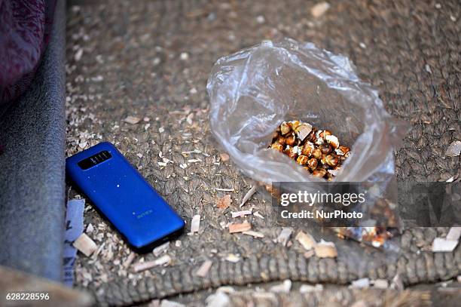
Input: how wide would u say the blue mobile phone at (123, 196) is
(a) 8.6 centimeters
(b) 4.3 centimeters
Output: (b)
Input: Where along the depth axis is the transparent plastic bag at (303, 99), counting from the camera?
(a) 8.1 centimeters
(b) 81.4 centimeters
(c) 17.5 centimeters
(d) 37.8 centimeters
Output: (b)
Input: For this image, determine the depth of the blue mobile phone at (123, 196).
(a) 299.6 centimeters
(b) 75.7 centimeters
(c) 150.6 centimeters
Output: (b)
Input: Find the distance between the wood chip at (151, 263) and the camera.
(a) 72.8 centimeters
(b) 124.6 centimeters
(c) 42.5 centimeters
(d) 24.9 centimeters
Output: (a)
